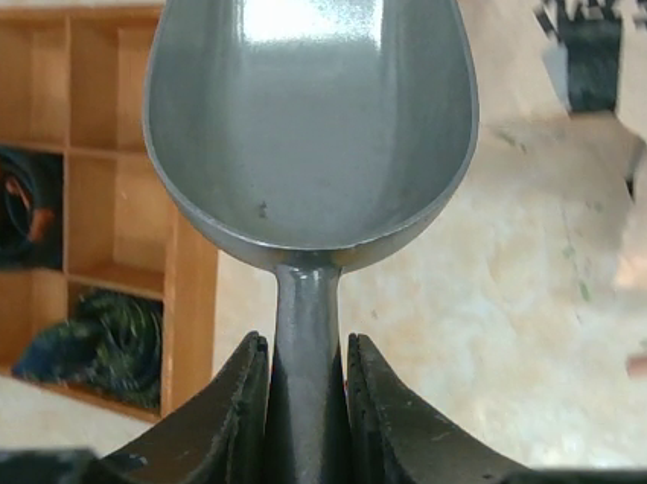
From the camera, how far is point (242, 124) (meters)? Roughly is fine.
0.18 meters
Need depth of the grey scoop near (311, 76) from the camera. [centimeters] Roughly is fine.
18 centimeters
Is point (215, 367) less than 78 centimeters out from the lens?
yes
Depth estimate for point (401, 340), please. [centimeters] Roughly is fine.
36 centimeters
